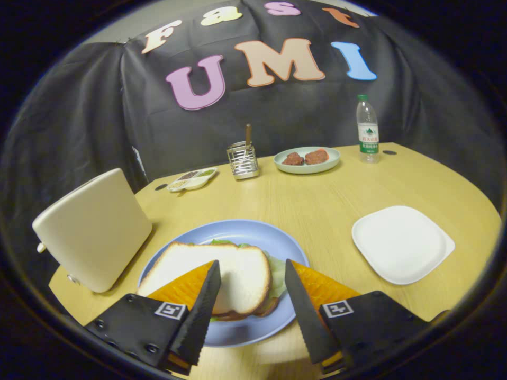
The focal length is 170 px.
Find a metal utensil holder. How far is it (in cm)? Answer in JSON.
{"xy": [242, 159], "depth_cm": 51.2}
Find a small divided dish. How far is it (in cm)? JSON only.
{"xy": [192, 180], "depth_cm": 57.0}
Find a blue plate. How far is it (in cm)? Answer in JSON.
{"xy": [252, 234], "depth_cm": 25.3}
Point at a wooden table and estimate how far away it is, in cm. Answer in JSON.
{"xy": [316, 200], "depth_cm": 33.6}
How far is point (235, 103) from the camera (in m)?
0.70
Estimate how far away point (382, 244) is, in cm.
18.4
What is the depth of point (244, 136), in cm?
78.0
